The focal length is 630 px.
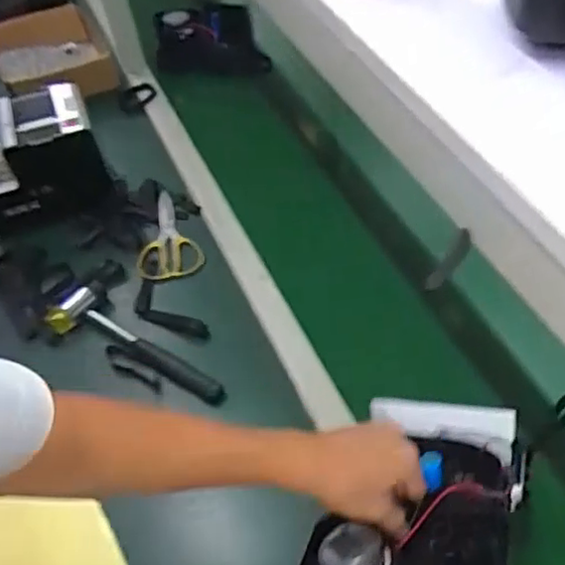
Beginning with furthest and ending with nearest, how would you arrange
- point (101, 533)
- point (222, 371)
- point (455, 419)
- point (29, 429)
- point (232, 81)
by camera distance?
point (232, 81)
point (222, 371)
point (101, 533)
point (455, 419)
point (29, 429)

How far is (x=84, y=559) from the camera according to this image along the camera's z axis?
0.66 meters

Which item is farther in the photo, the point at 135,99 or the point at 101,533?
the point at 135,99

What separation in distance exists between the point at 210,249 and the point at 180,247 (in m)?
0.04

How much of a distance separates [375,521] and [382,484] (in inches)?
1.39

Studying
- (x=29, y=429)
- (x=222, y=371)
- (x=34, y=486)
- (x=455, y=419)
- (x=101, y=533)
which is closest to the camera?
(x=29, y=429)

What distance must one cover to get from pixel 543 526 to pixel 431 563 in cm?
15.9

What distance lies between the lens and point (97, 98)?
1.25 m

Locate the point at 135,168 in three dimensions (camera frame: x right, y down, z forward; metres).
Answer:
(-0.239, -0.191, 1.098)

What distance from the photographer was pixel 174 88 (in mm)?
1264

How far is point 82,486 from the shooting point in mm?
477

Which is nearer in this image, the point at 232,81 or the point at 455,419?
the point at 455,419

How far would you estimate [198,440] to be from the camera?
0.47 m

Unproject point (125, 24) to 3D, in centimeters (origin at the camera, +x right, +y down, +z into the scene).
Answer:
(-29.8, -50.4, 127.9)

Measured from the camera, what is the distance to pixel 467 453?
22.97 inches

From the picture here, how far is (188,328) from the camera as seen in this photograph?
0.85 metres

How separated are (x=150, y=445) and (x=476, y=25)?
370mm

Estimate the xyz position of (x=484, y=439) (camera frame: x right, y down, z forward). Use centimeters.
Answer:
(19.6, 15.2, 58.9)

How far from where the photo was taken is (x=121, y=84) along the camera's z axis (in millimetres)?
1254

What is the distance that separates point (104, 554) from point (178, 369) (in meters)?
0.23

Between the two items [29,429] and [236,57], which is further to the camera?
[236,57]

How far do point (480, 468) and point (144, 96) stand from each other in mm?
927

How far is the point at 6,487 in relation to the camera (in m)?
0.47
